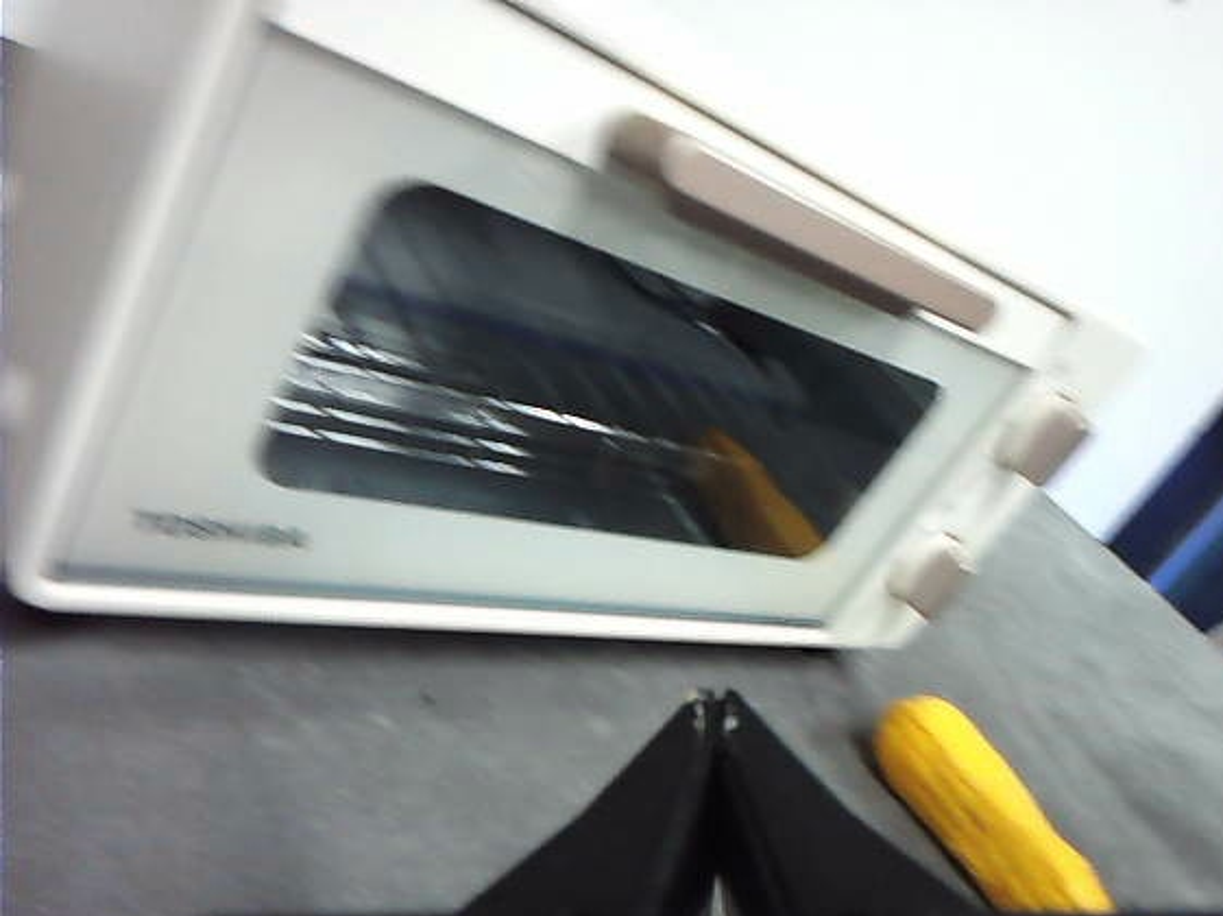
To fit around the beige handle near column 713, row 190, the fingers should spread 0.6 inches.
